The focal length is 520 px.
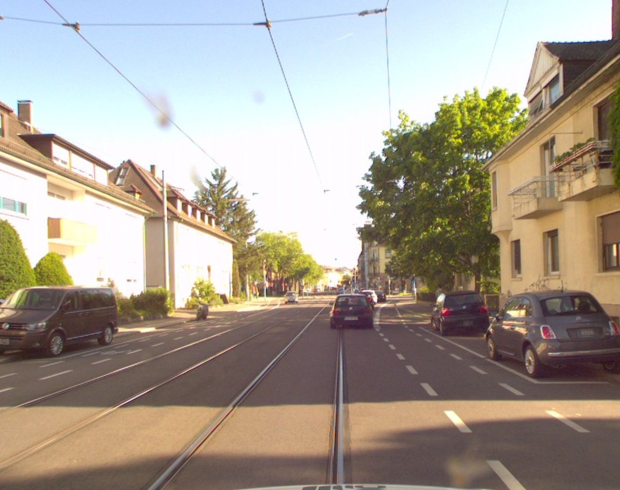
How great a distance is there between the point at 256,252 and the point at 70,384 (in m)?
59.2

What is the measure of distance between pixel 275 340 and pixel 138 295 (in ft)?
57.6

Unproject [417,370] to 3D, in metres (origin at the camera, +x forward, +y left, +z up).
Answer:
(9.57, -2.03, -2.35)

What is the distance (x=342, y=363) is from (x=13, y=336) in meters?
9.18

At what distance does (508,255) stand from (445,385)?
1529 centimetres

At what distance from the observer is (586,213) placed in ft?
48.4

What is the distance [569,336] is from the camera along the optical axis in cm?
811

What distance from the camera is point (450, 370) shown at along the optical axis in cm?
949

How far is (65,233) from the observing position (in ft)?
81.1

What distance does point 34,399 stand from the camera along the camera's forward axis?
8048 millimetres

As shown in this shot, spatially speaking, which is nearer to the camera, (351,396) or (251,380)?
(351,396)

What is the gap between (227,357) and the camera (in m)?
12.4

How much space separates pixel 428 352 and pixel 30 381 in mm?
8561

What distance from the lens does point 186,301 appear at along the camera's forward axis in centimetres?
4492

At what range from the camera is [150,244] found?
140ft

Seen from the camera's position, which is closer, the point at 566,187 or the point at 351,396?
the point at 351,396

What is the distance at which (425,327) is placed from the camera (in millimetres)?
20856

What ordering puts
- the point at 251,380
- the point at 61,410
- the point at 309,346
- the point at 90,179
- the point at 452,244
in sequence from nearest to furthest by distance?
the point at 61,410 < the point at 251,380 < the point at 309,346 < the point at 452,244 < the point at 90,179

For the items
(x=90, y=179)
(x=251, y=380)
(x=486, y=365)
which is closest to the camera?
(x=251, y=380)

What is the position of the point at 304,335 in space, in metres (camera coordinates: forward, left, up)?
(17.86, 0.15, -3.10)

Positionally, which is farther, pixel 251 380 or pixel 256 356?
pixel 256 356

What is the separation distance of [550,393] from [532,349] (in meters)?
1.50

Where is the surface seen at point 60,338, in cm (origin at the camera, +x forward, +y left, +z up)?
(1485, 698, -263)
